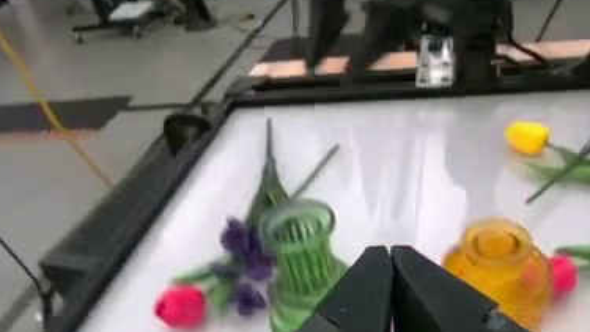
how far point column 208, row 70 from point column 0, row 153
(Unit: meters)
Answer: About 1.25 m.
Which one is more in the foreground, point column 109, row 22 or point column 0, row 153?
Answer: Point column 0, row 153 is closest.
How far does point column 208, row 70 lie from the point of view of this shot (meters)?
Answer: About 3.35 m from the camera.
How far back from the lens is point column 191, row 40 (meters)?
Answer: Looks like 3.89 m.
Please report the distance between the lens and point column 328, row 285. (Unit: meters)
Answer: About 0.33 m from the camera.
which one closer to camera, point column 206, row 55 or point column 192, row 277?
Answer: Point column 192, row 277, by the look of it.
